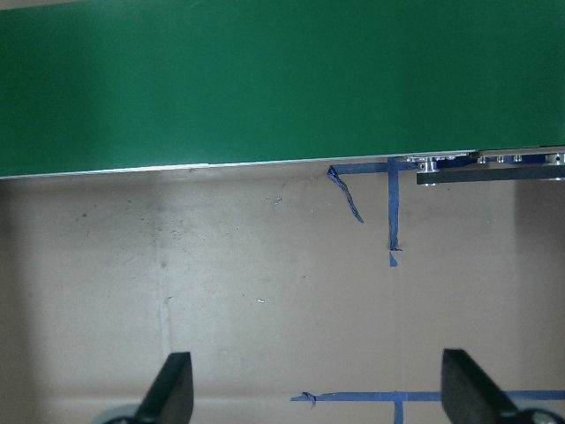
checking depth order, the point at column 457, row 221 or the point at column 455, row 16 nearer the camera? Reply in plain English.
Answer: The closer one is the point at column 455, row 16.
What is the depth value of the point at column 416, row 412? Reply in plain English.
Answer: It's 43.2 cm away.
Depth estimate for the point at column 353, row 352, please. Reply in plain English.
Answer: 43.4 cm, roughly.
